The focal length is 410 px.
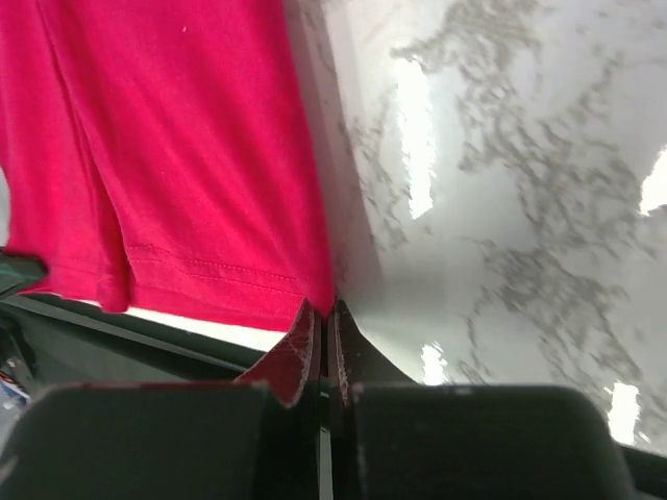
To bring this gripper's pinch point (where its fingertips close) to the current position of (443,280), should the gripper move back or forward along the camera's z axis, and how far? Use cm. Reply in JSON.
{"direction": "back", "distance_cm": 2.4}

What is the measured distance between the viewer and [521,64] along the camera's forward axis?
9.3cm

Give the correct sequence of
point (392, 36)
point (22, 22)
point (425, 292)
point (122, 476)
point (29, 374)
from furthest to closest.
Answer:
1. point (29, 374)
2. point (22, 22)
3. point (425, 292)
4. point (392, 36)
5. point (122, 476)

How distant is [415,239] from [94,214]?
0.157m

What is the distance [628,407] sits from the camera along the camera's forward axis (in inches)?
4.34

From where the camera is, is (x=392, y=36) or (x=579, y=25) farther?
(x=392, y=36)

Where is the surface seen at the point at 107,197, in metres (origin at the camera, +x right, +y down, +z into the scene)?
(-0.106, -0.025, 0.192)

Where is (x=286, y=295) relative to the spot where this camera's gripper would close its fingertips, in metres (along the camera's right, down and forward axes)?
(-0.015, -0.004, 0.007)

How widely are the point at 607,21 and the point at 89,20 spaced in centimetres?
17.0

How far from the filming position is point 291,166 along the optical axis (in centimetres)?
13.0

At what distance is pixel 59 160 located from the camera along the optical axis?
0.207 metres

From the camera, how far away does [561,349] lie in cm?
11.4

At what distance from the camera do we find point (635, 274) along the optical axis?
0.319 ft

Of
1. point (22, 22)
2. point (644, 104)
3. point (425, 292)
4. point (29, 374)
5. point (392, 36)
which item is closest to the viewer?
point (644, 104)

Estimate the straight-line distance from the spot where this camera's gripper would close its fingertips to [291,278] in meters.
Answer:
0.017

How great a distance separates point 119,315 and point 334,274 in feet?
0.573

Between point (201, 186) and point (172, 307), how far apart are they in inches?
2.84

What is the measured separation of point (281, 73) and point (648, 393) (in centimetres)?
13.5

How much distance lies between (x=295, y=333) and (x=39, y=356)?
35.8cm

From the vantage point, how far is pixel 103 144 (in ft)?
0.558

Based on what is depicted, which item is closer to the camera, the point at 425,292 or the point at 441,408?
the point at 441,408

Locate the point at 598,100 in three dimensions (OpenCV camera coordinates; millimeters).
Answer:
(58, -33, 88)

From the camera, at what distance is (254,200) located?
0.141m

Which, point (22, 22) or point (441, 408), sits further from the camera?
point (22, 22)

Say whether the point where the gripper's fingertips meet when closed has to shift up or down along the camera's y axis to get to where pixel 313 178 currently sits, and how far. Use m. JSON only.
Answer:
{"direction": "up", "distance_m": 0.044}

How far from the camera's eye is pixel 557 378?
0.118 m

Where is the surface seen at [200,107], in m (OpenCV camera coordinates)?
(-0.045, -0.049, 0.140)
